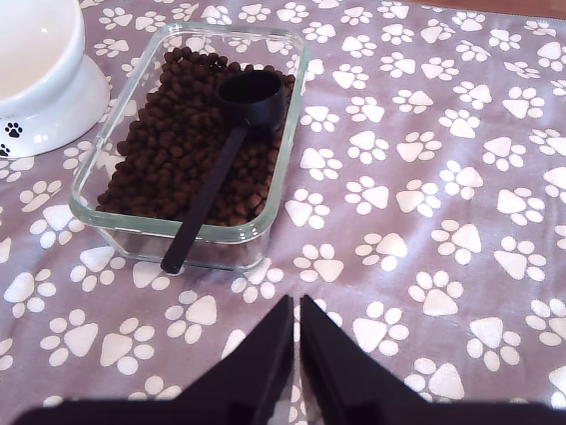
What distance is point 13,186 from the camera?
1.105 feet

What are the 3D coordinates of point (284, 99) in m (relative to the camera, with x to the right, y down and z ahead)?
(0.001, -0.073, 0.292)

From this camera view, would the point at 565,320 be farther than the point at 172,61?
No

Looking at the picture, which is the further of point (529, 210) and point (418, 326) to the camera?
point (529, 210)

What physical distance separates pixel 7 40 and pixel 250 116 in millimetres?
229

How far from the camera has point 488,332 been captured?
262 mm

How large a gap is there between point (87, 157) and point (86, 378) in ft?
0.409

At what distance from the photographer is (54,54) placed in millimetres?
331

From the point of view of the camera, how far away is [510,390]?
0.798 ft

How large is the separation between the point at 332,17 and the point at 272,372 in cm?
43.2

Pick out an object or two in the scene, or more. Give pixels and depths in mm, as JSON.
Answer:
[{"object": "spoon", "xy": [225, 152], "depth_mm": 268}]

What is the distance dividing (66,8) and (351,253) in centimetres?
27.7

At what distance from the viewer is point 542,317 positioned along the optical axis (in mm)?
266

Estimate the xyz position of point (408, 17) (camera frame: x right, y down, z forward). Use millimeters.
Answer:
(125, -193, 449)

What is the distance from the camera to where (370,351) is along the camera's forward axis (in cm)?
25.8

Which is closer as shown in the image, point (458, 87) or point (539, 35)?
point (458, 87)

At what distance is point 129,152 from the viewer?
0.292m

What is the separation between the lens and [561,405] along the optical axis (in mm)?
237
